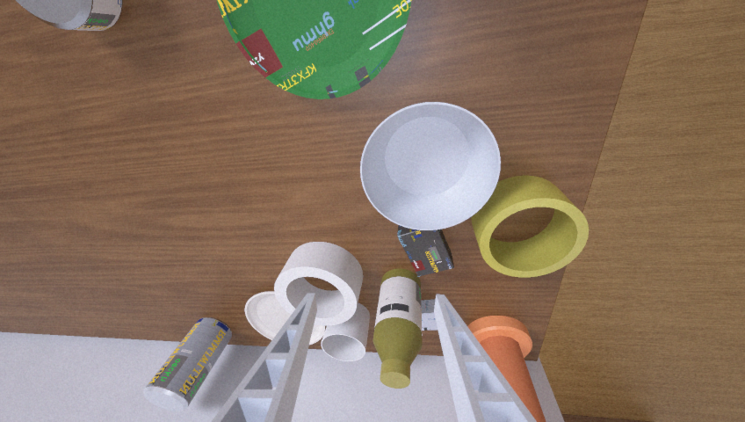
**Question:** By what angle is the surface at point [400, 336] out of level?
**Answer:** 61 deg.

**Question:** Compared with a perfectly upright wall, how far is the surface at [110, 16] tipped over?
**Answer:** 0 deg.

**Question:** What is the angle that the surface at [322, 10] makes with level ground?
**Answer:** 0 deg.

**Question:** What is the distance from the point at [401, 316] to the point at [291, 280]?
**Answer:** 0.140 m.

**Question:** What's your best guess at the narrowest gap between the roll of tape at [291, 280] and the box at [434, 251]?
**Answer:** 0.075 m.

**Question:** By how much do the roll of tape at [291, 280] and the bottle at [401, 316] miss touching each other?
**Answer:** 0.026 m.

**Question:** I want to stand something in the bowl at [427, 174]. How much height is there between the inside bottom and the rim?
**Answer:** 0.037 m.

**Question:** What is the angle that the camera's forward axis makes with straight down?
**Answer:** 32 deg.

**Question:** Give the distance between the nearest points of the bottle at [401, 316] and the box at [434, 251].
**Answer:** 0.019 m.

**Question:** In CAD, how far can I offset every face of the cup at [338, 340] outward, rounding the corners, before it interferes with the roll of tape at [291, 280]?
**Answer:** 0.006 m.

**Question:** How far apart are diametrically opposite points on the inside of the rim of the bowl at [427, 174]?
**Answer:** 0.117 m.

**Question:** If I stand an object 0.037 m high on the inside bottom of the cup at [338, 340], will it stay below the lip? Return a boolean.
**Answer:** True

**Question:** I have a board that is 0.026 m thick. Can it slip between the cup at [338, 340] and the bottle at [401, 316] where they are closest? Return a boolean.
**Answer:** True

